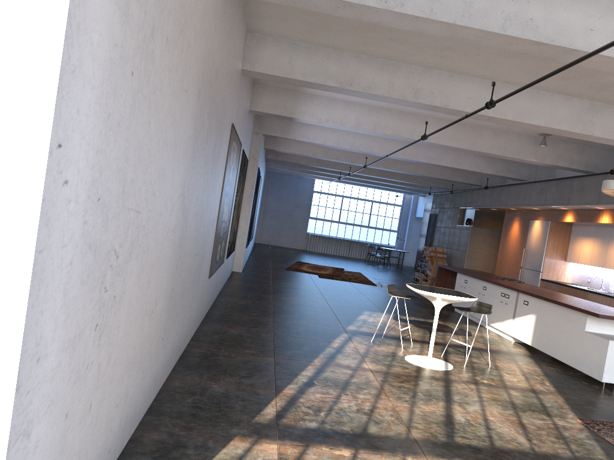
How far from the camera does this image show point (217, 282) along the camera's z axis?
353 inches

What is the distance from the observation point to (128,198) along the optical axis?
2526 mm

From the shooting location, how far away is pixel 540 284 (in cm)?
1272

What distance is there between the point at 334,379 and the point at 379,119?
20.7ft

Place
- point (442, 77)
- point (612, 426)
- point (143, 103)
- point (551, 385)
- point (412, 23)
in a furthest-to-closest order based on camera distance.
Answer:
point (442, 77), point (551, 385), point (612, 426), point (412, 23), point (143, 103)

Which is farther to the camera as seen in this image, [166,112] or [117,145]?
[166,112]

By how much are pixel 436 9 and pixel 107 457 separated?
4193 millimetres

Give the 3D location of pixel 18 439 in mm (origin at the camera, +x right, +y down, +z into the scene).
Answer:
(-980, 625, 1675)

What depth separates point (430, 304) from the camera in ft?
42.1

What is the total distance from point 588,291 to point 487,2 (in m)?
7.96

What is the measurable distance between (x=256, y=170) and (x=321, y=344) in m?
7.14

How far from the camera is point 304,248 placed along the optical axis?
26.4 m

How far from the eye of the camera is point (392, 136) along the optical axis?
1053 cm

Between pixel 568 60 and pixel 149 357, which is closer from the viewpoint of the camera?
pixel 149 357

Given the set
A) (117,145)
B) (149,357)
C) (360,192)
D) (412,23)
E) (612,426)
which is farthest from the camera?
(360,192)

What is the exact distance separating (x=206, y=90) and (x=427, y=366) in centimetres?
423

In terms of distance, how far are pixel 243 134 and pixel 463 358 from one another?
5.43m

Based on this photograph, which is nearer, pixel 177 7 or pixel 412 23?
pixel 177 7

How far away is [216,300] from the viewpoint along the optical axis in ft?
29.1

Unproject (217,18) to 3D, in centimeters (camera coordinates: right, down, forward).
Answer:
(-93, -185, 440)

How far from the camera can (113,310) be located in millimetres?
2571

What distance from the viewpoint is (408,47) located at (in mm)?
6804

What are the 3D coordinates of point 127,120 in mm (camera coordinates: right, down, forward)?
(-880, -526, 2310)
